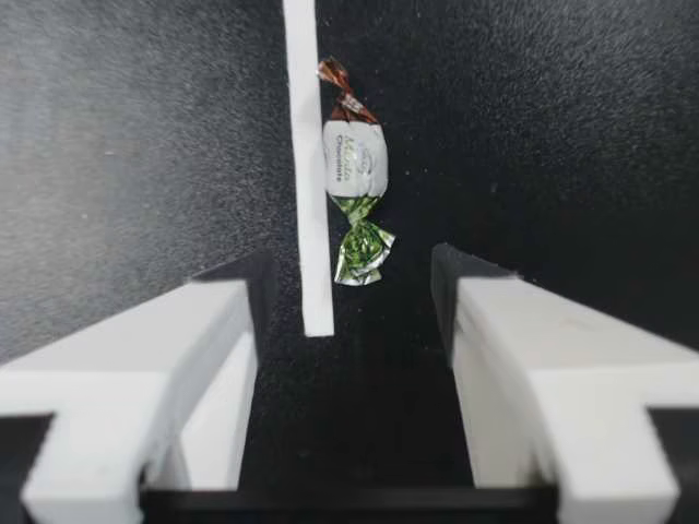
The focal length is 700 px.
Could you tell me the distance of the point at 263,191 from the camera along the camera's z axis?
0.19 meters

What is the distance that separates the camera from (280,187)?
7.57 inches

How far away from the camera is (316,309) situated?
195 mm

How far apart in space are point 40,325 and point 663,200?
0.582 ft

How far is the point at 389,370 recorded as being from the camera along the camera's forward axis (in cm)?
19.5

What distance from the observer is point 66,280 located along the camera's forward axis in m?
0.20

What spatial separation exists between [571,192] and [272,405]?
4.03 inches

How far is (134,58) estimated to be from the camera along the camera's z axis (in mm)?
192

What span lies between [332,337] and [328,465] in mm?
36

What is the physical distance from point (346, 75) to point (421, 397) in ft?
0.30

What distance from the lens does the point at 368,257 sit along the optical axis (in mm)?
193

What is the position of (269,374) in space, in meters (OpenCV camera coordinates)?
(-0.022, 0.029, 0.196)

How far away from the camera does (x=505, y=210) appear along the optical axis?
0.631 ft

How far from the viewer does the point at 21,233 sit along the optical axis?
0.20 metres

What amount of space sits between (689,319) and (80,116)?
17.8cm

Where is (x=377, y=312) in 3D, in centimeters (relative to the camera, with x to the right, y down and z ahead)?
(0.9, 1.1, 19.4)

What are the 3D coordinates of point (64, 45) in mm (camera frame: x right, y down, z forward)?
(-78, -63, 192)

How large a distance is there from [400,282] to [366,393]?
0.107 feet
